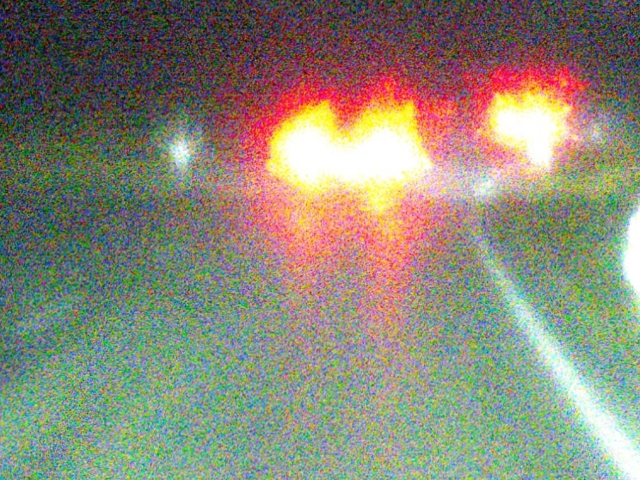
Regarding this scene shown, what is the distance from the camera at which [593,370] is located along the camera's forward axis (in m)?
18.0

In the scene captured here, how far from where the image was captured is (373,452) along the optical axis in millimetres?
13752

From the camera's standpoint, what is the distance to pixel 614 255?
21823 mm

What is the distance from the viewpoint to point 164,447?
44.0ft

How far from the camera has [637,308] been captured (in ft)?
72.8

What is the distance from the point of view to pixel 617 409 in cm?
1561

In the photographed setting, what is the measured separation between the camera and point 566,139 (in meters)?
76.2

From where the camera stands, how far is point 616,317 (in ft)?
72.7

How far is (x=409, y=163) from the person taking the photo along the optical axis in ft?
154
